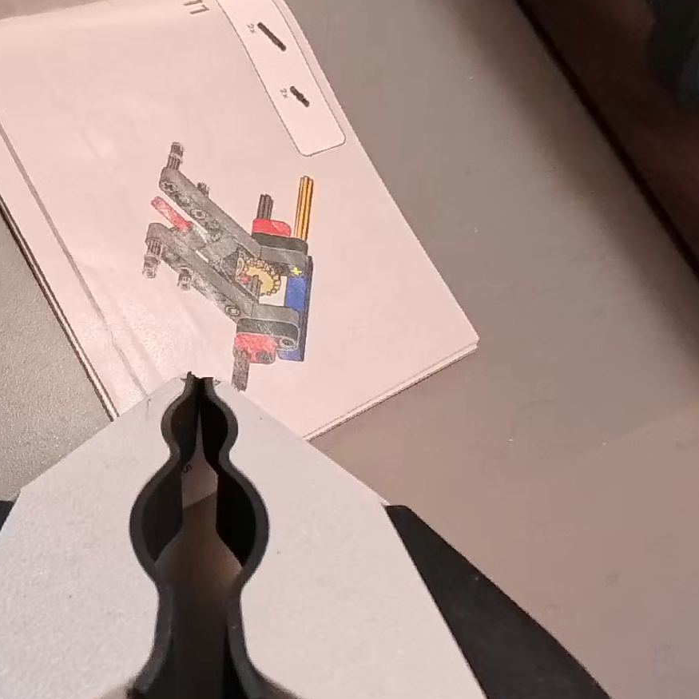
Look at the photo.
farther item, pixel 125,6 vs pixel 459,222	pixel 459,222
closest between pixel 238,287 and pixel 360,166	pixel 238,287
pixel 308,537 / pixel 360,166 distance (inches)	5.5
